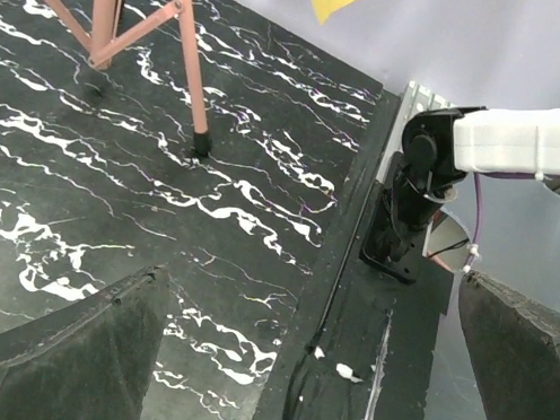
Along the viewing direction, how far away is the surface at (x=355, y=174)?
Answer: That's 61.3 centimeters.
Find the distance between the surface at (x=464, y=127) and the camera.
Answer: The surface at (x=464, y=127) sits about 46.0 centimeters away.
Of the surface at (x=552, y=182) and the surface at (x=287, y=315), which has the smaller depth?
Answer: The closer one is the surface at (x=287, y=315).
camera to the surface at (x=199, y=22) distance pls
Answer: The depth is 69.2 centimeters.
